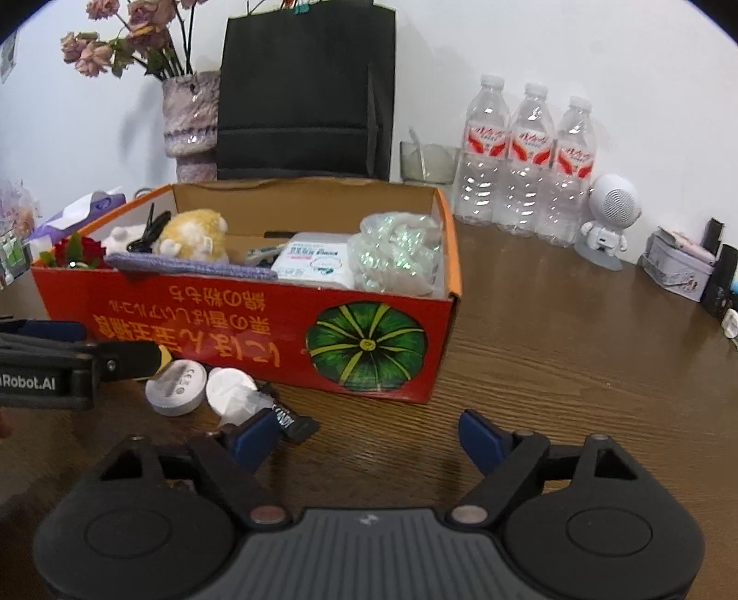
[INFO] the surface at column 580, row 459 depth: 7.2 centimetres
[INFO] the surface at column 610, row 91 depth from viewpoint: 31.0 centimetres
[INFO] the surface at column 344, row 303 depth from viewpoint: 15.2 centimetres
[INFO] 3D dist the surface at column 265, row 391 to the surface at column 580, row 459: 15.7 centimetres
